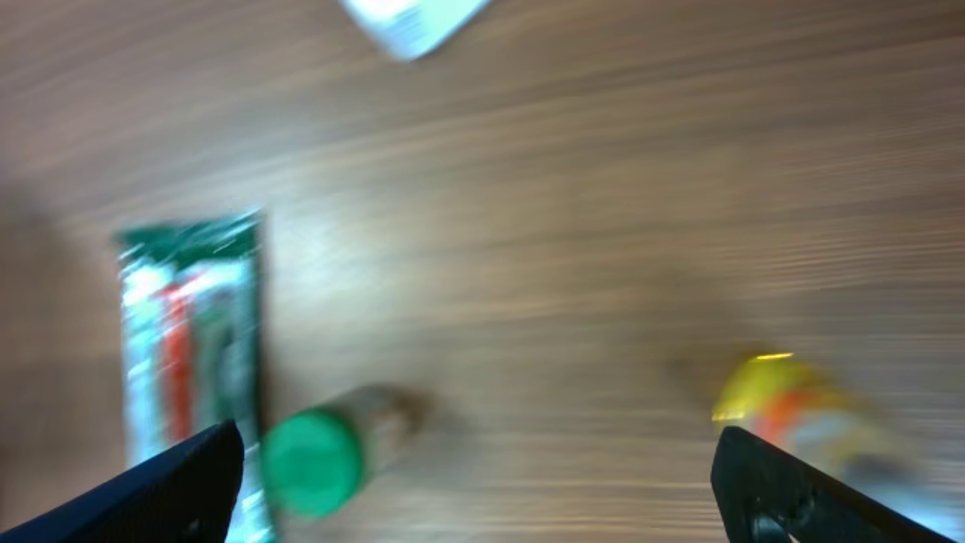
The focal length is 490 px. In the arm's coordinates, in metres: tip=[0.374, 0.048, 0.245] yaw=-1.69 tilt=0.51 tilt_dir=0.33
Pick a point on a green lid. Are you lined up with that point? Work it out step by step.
Green lid: at (312, 460)
Going straight down, the gripper lands at: (565, 329)
Gap right in the picture: about -0.149 m
Gap up in the picture: about -0.078 m
Picture right, in the arm's axes = (cos(yaw), sin(yaw)) = (cos(-1.69), sin(-1.69)) = (-0.119, -0.993)
Picture up, in the arm's axes = (-sin(yaw), cos(yaw)) = (0.993, -0.119)
Move = gap right * picture right + gap up * picture up = -0.149 * (-0.119, -0.993) + (-0.078) * (0.993, -0.119) = (-0.060, 0.157) m
Target = tip + move = (0.374, 0.048) + (-0.060, 0.157) = (0.314, 0.205) m
Length of the move = sqrt((-0.060)^2 + 0.157^2) = 0.168 m
Lined up (within 0.02 m)? 0.168 >= 0.02, so no
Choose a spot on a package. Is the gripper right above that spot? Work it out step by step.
Package: at (189, 263)
Going straight down, the gripper lands at: (565, 329)
Gap right in the picture: about -0.318 m
Gap up in the picture: about 0.049 m
Picture right, in the arm's axes = (cos(yaw), sin(yaw)) = (cos(-1.69), sin(-1.69)) = (-0.119, -0.993)
Picture up, in the arm's axes = (-sin(yaw), cos(yaw)) = (0.993, -0.119)
Move = gap right * picture right + gap up * picture up = -0.318 * (-0.119, -0.993) + 0.049 * (0.993, -0.119) = (0.086, 0.310) m
Target = tip + move = (0.374, 0.048) + (0.086, 0.310) = (0.460, 0.358) m
Length of the move = sqrt(0.086^2 + 0.310^2) = 0.322 m
Lined up (within 0.02 m)? 0.322 >= 0.02, so no
